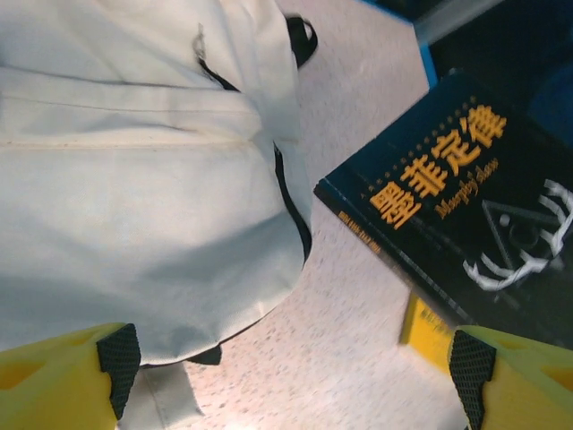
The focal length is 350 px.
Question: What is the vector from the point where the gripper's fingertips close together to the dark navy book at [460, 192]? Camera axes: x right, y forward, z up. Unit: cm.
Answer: (11.5, 13.8, 4.9)

